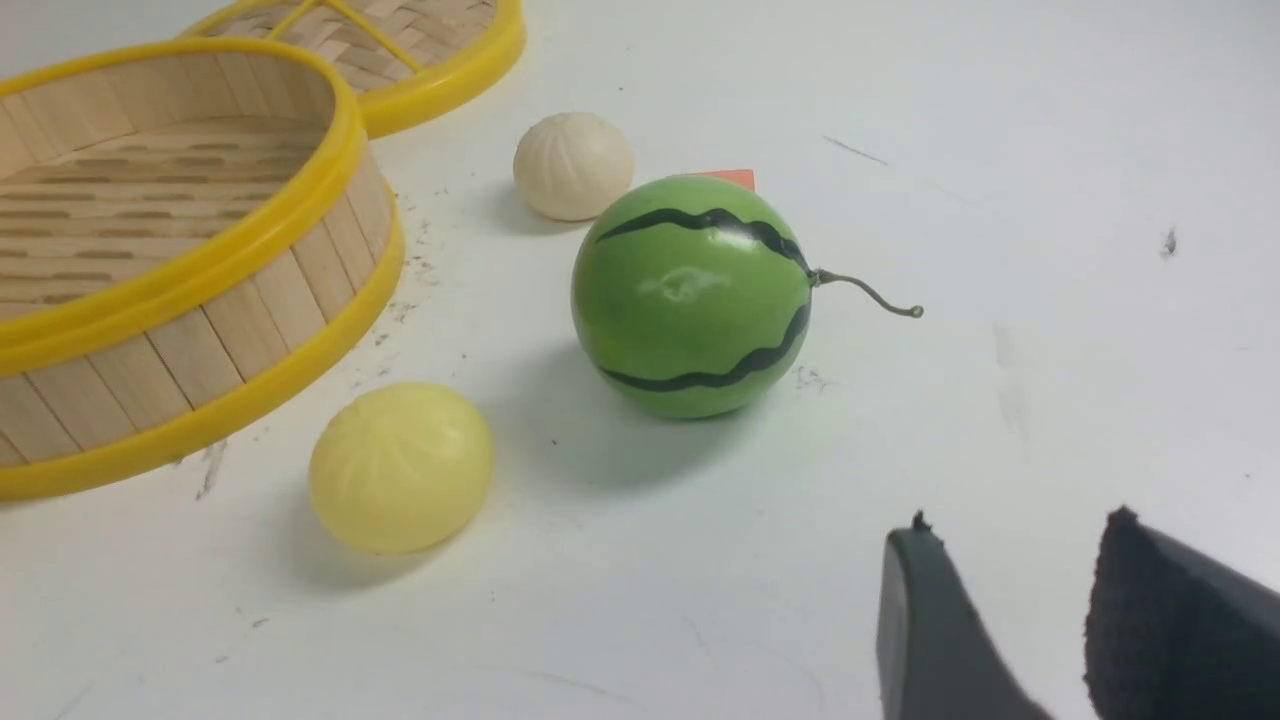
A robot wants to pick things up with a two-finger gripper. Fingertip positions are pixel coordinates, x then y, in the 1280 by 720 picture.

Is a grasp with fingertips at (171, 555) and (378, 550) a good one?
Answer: No

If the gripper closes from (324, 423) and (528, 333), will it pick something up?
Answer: No

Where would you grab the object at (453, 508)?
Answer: [[292, 547], [528, 438]]

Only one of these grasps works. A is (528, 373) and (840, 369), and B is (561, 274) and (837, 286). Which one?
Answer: B

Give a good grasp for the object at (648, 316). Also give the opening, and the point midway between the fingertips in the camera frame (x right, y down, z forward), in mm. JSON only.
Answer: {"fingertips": [[549, 300], [836, 295]], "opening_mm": 89, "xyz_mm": [9, -24, 278]}

